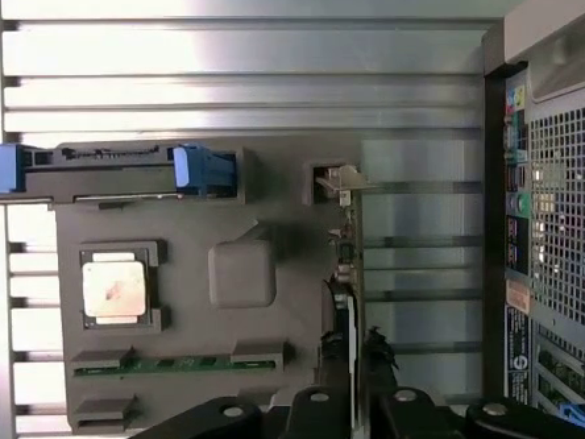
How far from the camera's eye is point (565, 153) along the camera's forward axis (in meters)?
0.269

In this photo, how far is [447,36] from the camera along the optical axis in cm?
36.4

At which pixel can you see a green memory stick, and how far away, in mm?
[174,363], 371 mm

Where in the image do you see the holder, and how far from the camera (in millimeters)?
(239,273), 236 millimeters

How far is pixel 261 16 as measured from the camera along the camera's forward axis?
0.371 m

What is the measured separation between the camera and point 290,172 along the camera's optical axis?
0.372 m

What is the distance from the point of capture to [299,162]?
0.372 meters

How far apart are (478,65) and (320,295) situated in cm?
20.3

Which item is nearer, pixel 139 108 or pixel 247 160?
pixel 247 160

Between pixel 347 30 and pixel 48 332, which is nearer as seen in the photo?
pixel 347 30

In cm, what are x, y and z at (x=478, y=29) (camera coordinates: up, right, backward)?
(13.8, 13.6, -36.3)

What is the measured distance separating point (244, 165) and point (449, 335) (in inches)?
7.71

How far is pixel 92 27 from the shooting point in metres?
0.379

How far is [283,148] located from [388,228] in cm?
9.6

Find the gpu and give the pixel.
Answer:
(351, 231)

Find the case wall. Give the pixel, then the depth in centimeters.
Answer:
(569, 206), 26.5 centimeters

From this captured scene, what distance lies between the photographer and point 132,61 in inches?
14.88

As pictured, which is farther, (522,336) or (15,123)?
(15,123)

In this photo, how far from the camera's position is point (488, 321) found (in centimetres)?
36.4

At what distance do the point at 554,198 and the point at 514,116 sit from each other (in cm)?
7.7

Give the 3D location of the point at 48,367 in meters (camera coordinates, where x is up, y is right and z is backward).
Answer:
(-0.108, -0.179, -0.397)
